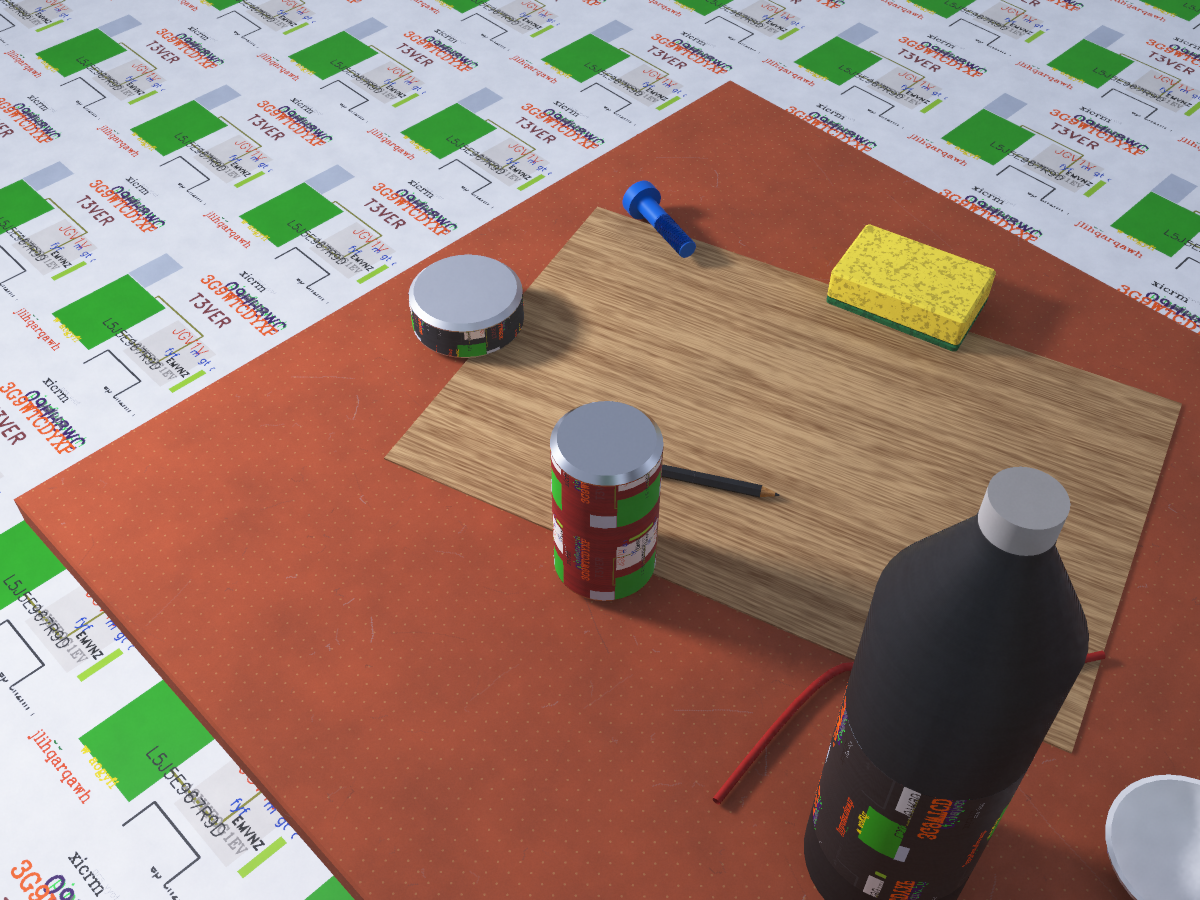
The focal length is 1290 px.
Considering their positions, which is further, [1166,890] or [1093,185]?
[1093,185]

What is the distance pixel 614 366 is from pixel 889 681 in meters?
0.47

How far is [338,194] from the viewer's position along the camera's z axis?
2.51 meters

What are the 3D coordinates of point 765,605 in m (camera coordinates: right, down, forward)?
(0.105, 0.099, 0.816)

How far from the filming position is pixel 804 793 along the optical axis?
734 millimetres

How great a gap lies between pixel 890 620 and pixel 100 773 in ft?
4.76

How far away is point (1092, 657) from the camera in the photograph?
78.7cm

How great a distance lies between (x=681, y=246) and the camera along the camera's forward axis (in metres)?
1.02

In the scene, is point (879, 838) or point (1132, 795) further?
point (1132, 795)

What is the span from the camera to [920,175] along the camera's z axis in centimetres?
256.2

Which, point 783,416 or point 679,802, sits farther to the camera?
point 783,416

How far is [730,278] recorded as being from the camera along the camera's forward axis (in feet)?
3.35

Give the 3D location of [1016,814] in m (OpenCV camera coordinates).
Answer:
(0.235, 0.205, 0.726)

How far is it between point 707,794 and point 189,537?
379 mm

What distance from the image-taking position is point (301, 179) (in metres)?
2.54

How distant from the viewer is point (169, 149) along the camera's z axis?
260.2cm

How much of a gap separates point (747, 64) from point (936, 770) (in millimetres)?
2482

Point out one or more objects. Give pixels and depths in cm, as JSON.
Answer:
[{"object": "sponge", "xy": [910, 287], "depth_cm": 96.8}]
